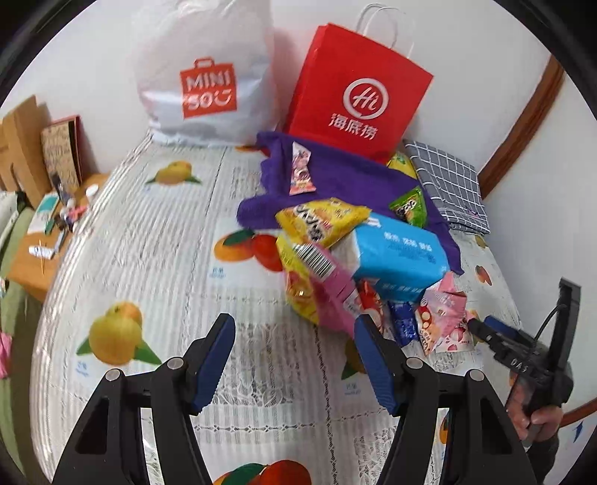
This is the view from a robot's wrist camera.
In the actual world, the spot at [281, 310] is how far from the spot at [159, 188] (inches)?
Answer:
9.1 in
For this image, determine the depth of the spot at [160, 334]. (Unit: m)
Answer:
0.168 m
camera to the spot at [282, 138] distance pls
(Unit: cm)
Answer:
36.5 cm
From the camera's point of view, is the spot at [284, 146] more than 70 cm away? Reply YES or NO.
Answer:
NO
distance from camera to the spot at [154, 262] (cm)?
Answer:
20.5 cm
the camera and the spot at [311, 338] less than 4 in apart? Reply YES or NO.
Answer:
NO
